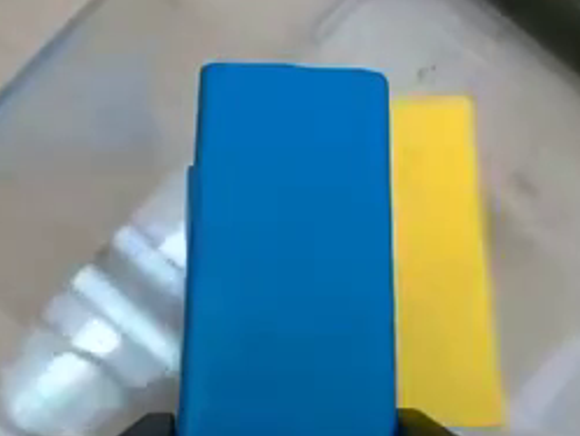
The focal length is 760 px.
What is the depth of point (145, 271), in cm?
20.2
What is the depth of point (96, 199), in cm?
20.5
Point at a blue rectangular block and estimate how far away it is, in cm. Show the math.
Pixel: (292, 376)
Endpoints: (180, 391), (394, 391)
Apparent size = 394 - 180 = 214 px
Real size ≈ 2.7 cm
Distance = focal length · real size / apparent size = 760 · 2.7 / 214 = 9.6 cm
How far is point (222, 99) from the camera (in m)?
0.110
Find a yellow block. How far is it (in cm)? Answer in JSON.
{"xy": [443, 259], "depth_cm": 17.2}
